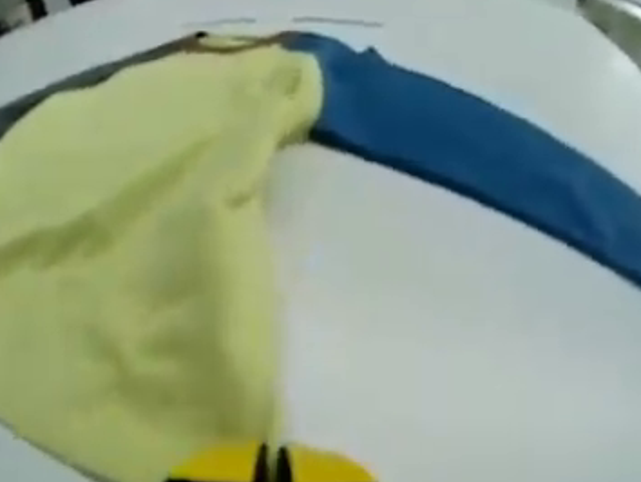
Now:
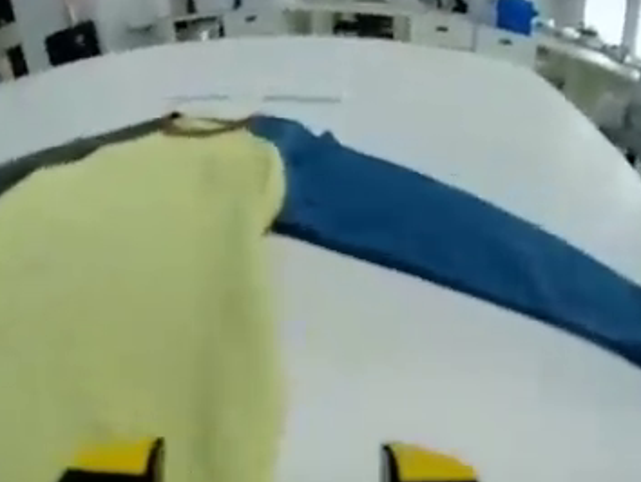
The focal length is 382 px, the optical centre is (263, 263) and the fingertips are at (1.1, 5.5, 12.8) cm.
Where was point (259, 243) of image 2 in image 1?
[293, 157]
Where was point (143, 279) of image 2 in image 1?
[162, 202]
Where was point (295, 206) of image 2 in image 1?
[333, 117]
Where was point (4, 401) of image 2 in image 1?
[6, 341]
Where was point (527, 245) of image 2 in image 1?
[584, 179]
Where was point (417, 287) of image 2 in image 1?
[462, 208]
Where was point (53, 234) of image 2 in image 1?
[64, 161]
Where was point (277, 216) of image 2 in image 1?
[314, 126]
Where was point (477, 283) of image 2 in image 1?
[529, 210]
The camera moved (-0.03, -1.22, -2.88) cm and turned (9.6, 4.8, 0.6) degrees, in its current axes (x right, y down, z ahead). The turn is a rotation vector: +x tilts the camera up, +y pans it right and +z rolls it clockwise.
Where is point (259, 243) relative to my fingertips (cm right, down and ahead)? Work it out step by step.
Same point in image 1: (293, 157)
Lens distortion: too large to triangulate
Estimated depth ≈ 24.9 cm
Right of the camera = (x - centre x) * depth / focal length = (259 - 263) * 24.9 / 382 = -0.3 cm
Down from the camera = (y - centre y) * depth / focal length = (243 - 263) * 24.9 / 382 = -1.3 cm
From the fingertips = (right, down, depth) - fingertips = (-0.3, -1.3, 24.9) - (1.1, 5.5, 12.8) = (-1.4, -6.8, 12.1) cm
Would closing now pinch that exact spot? no
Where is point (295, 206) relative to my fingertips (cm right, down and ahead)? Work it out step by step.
Same point in image 1: (333, 117)
Lens distortion: too large to triangulate
Estimated depth ≈ 28.3 cm
Right of the camera = (x - centre x) * depth / focal length = (295 - 263) * 28.3 / 382 = 2.4 cm
Down from the camera = (y - centre y) * depth / focal length = (206 - 263) * 28.3 / 382 = -4.2 cm
From the fingertips = (right, down, depth) - fingertips = (2.4, -4.2, 28.3) - (1.1, 5.5, 12.8) = (1.3, -9.7, 15.5) cm
Would closing now pinch that exact spot? no
